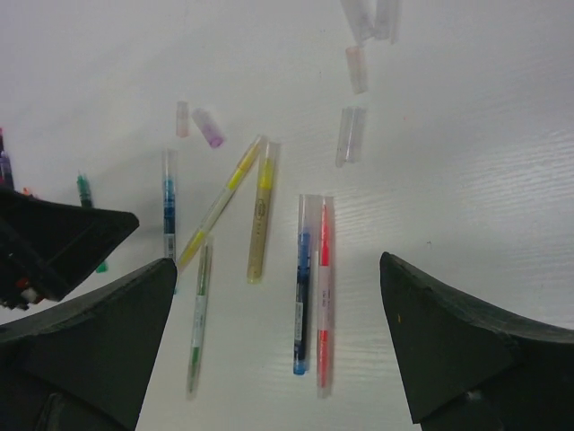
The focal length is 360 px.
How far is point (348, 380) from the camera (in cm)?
26.2
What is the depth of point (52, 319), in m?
0.084
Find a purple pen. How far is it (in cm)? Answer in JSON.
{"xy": [202, 118], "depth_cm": 33.1}
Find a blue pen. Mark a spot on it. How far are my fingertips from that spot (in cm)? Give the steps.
Where the fingertips would meet: at (276, 264), depth ~ 14.9 cm
Blue pen: at (309, 215), depth ~ 27.8 cm
Forward = object depth - fingertip depth = 27.8 - 14.9 = 12.9 cm
Right of the fingertips ~ 2.2 cm
Down from the fingertips ~ -2.2 cm
Straight-line distance = sqrt(forward**2 + right**2 + down**2) = sqrt(12.9**2 + 2.2**2 + (-2.2)**2) = 13.3 cm
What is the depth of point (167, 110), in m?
0.352
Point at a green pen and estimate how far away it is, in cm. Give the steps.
Location: (206, 255)
Opposite edges: (191, 396), (208, 235)
Size in the image = sqrt((208 - 191)**2 + (396 - 235)**2) = 162 px
Real size ~ 15.2 cm
Distance from the camera = focal length * real size / size in the image = 360 * 15.2 / 162 = 33.8 cm
